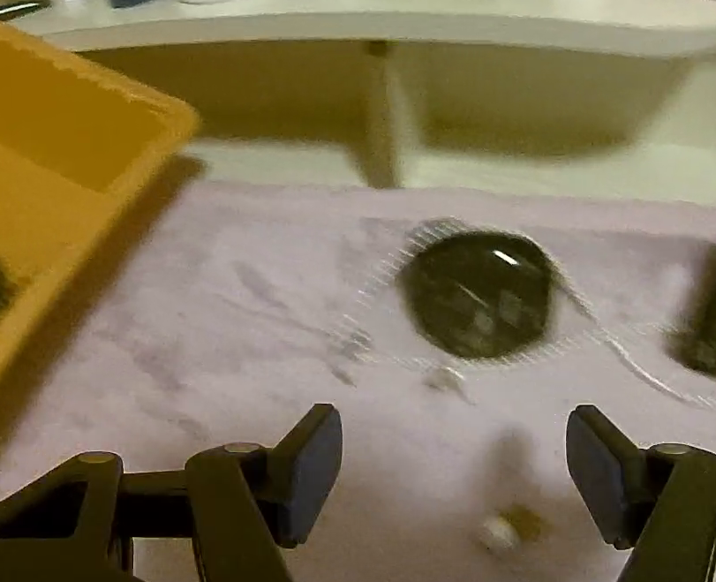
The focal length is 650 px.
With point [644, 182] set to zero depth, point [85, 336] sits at -2 in.
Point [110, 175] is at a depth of 14 in.
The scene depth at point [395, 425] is 9 in.
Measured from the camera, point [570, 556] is 7 in away.
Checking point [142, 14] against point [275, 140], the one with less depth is point [142, 14].
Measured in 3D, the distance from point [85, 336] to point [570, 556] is 9 in.
